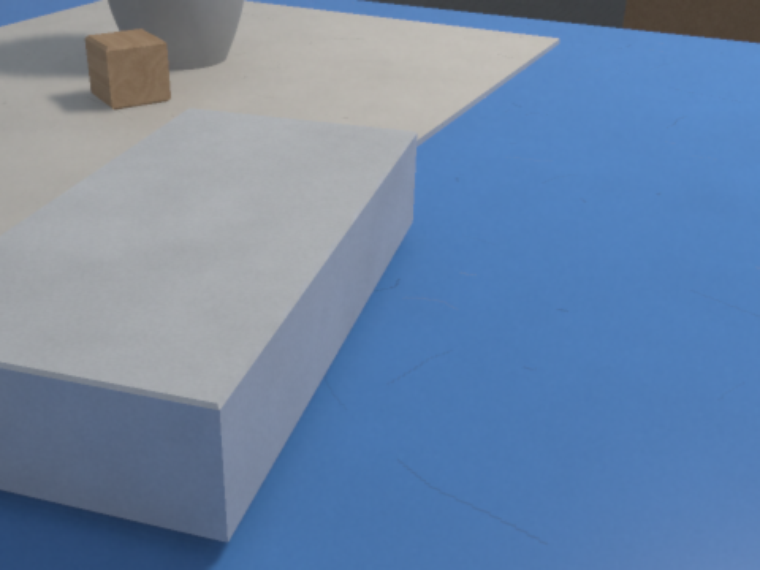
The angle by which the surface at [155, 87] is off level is 90 deg.
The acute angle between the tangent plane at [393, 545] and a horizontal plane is 0 deg.
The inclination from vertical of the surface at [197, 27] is 17 deg.
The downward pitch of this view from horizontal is 28 deg.
